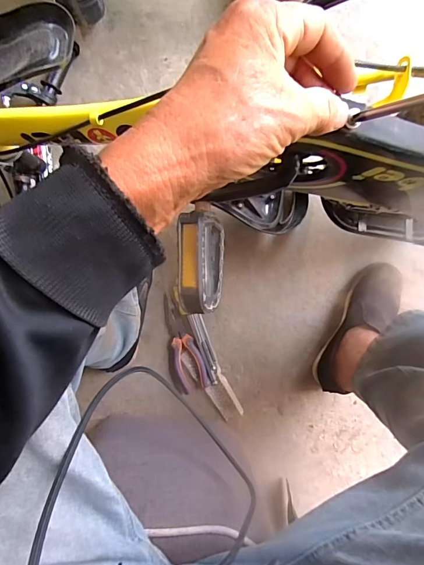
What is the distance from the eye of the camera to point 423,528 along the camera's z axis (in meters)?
0.282

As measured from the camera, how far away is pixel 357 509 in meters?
0.332

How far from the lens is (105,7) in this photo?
63.3 cm

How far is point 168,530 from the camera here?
39.1 cm

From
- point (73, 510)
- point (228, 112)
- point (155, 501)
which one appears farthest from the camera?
point (155, 501)

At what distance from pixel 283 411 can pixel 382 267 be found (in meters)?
0.332

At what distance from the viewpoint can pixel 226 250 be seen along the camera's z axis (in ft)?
2.264

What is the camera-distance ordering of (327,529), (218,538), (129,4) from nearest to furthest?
(327,529) < (218,538) < (129,4)

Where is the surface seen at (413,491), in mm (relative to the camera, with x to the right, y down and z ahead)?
(169, 175, 311)

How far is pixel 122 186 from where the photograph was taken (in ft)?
0.520

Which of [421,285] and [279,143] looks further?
[421,285]

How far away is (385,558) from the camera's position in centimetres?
28.5

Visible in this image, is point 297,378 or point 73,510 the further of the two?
point 297,378

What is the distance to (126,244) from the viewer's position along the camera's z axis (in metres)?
0.175

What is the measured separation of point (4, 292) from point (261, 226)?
20.29 inches

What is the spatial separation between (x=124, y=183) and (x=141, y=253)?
3.8 cm

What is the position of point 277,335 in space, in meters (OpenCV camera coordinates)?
(0.126, 0.102, 0.712)

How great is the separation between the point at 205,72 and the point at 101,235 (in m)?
0.085

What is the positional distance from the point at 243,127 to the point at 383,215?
467 mm

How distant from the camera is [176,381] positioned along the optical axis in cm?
69.7

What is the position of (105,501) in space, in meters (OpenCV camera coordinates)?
(-0.086, 0.177, 0.299)

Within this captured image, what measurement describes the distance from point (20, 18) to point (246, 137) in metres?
0.250
